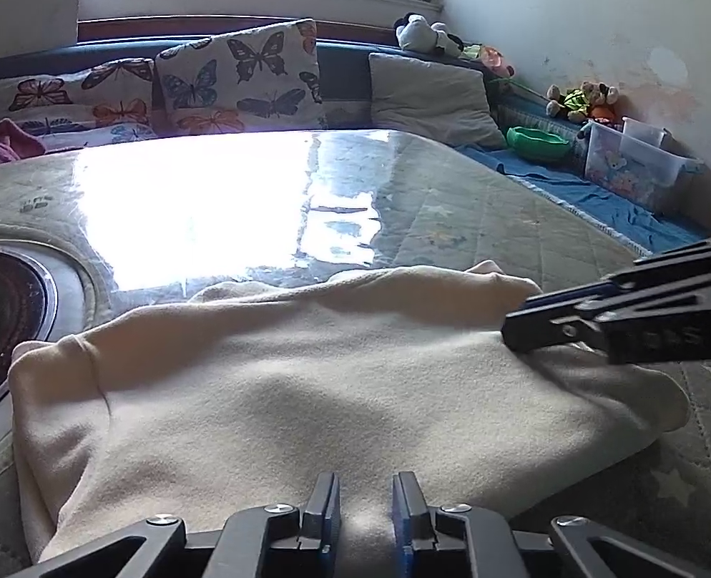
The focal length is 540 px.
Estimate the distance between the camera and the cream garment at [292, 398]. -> 0.20 m
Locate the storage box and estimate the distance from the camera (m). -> [635, 162], 1.83 m
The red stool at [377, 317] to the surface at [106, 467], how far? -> No red stool in view
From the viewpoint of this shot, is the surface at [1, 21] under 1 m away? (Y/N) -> N
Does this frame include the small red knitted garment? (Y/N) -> N
